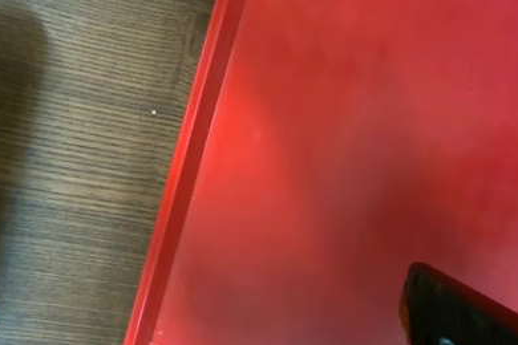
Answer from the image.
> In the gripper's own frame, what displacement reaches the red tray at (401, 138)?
104 millimeters right, 26 millimeters down, 122 millimeters forward
